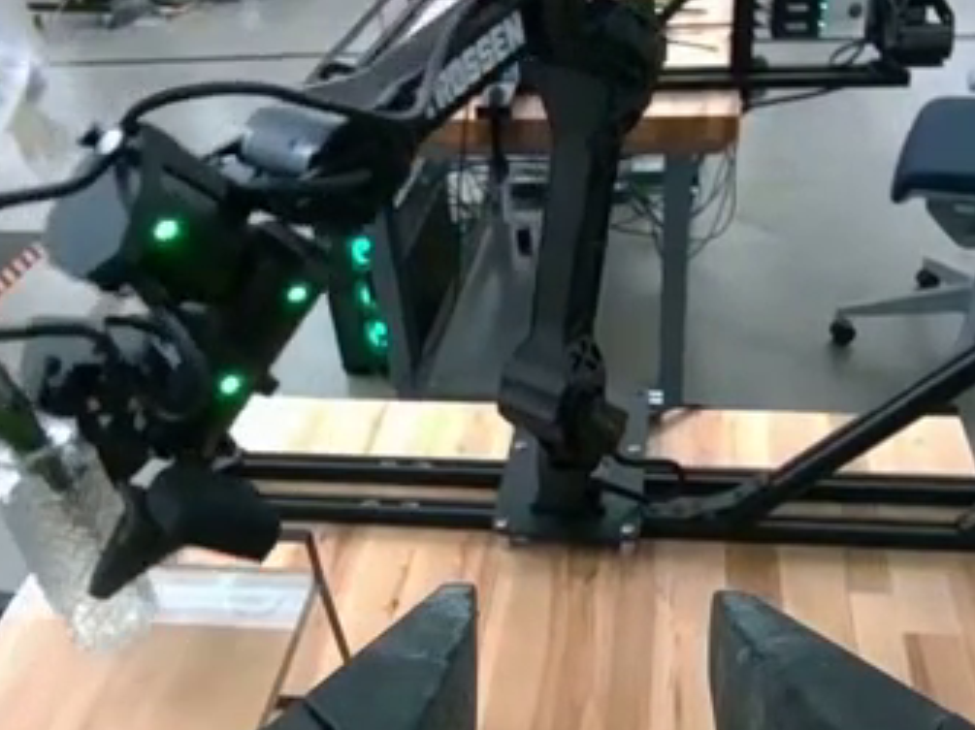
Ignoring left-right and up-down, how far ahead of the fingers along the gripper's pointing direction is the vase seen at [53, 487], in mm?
About 347 millimetres.

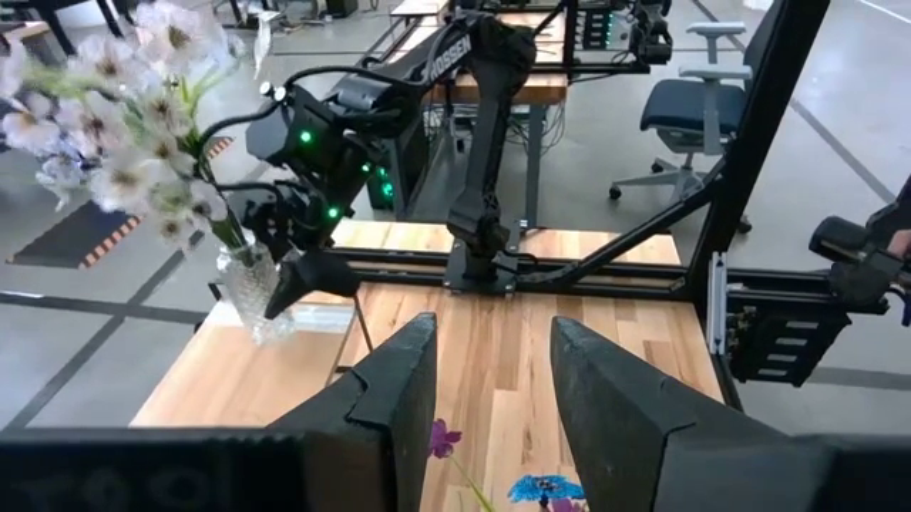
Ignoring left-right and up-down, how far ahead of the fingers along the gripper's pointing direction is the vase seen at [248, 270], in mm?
About 350 millimetres.

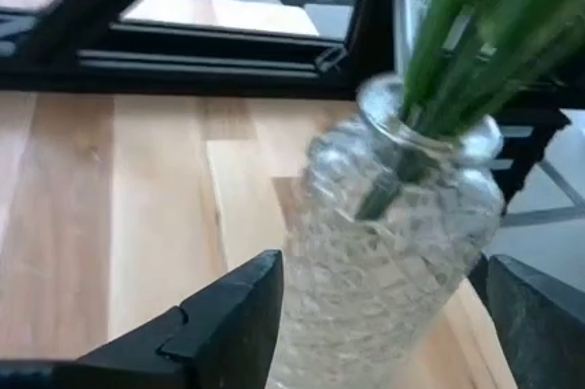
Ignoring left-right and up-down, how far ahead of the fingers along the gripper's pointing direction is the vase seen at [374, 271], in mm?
About 6 millimetres.

